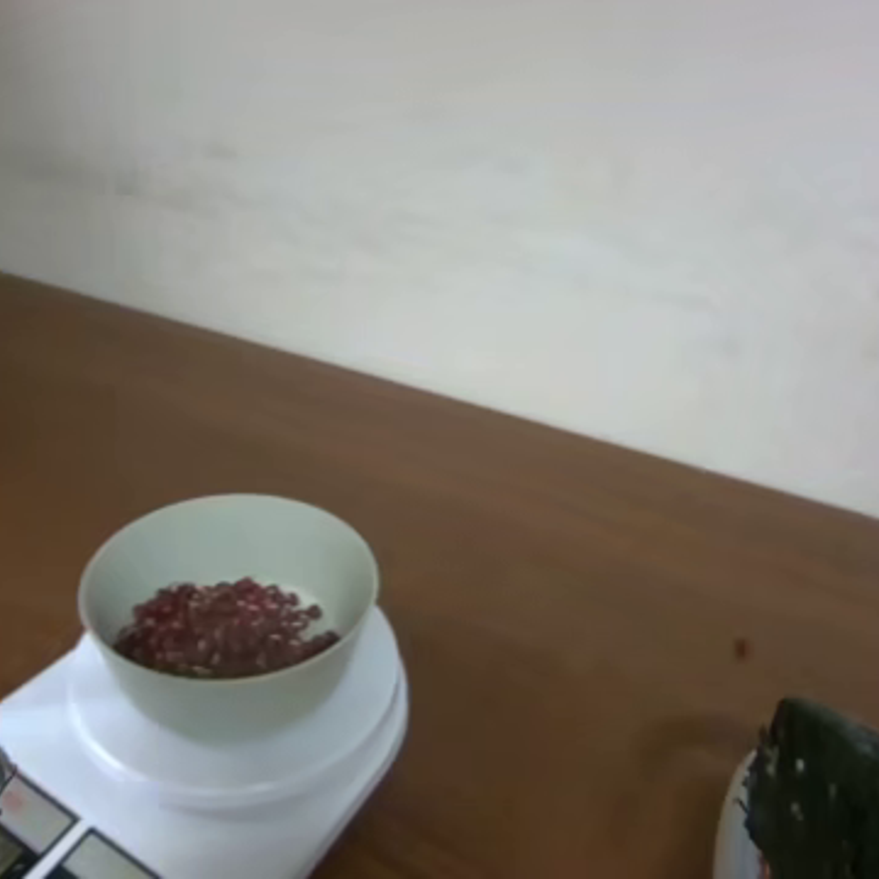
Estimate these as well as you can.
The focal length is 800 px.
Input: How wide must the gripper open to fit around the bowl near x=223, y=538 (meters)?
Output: about 0.118 m
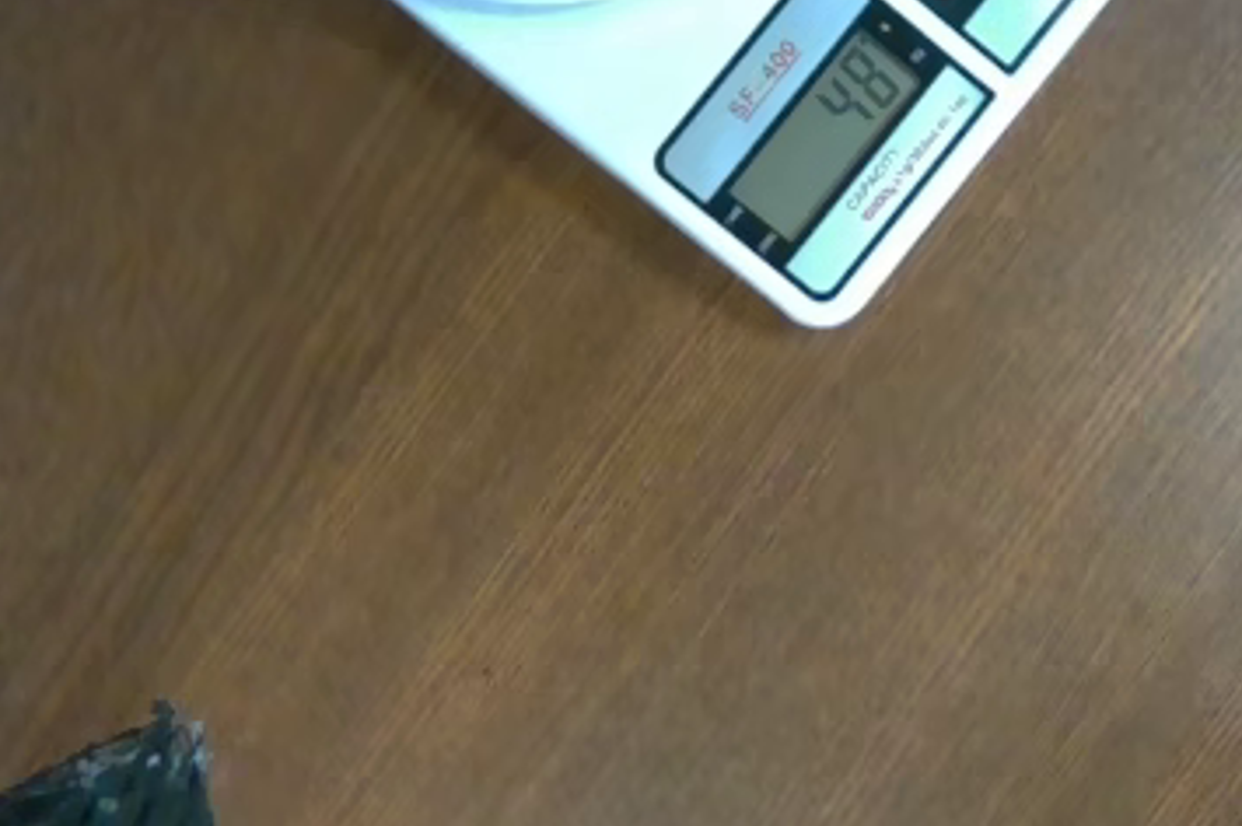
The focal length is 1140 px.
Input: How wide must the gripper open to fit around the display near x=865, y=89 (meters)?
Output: about 0.021 m
